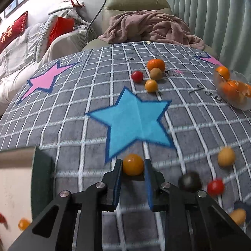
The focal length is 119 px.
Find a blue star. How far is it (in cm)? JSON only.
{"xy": [132, 120], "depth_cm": 16.4}
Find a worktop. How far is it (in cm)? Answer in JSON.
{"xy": [93, 81], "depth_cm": 22.4}
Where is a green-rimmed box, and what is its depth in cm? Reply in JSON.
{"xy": [41, 173], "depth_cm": 10.1}
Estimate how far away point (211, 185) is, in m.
0.100
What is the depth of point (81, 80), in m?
0.231
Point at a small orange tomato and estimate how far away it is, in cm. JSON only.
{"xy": [133, 164], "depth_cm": 11.1}
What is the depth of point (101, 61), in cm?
28.7
